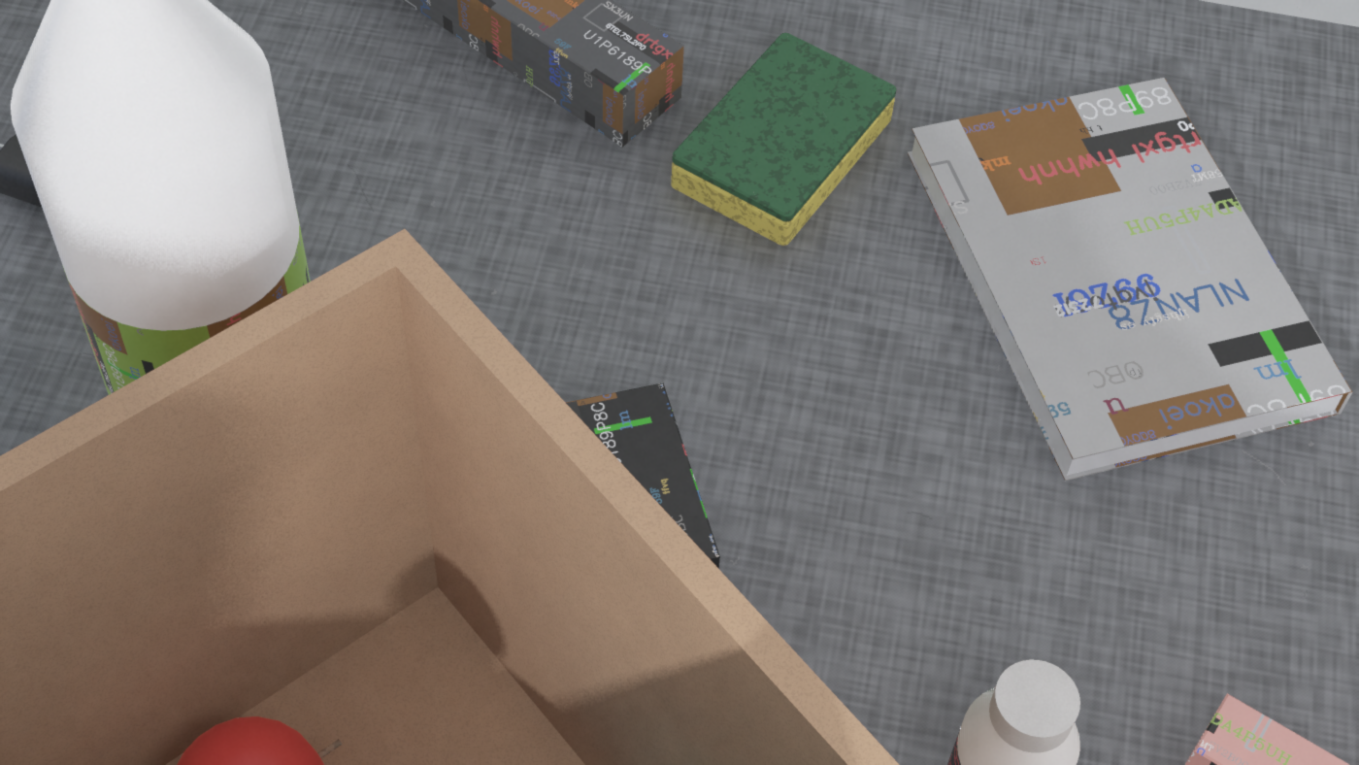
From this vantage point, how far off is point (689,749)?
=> From the lens, point (689,749) is about 66.2 centimeters away.
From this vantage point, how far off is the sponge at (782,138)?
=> From the lens, the sponge at (782,138) is about 95.0 centimeters away.
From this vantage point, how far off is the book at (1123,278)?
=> From the lens, the book at (1123,278) is about 91.6 centimeters away.
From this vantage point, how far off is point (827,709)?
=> From the lens, point (827,709) is about 56.1 centimeters away.
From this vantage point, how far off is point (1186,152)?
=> From the lens, point (1186,152) is about 96.3 centimeters away.
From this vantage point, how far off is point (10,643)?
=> From the lens, point (10,643) is about 65.0 centimeters away.
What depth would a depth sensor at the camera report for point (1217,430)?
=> Relative to the camera, point (1217,430) sits at a depth of 88.0 centimeters.
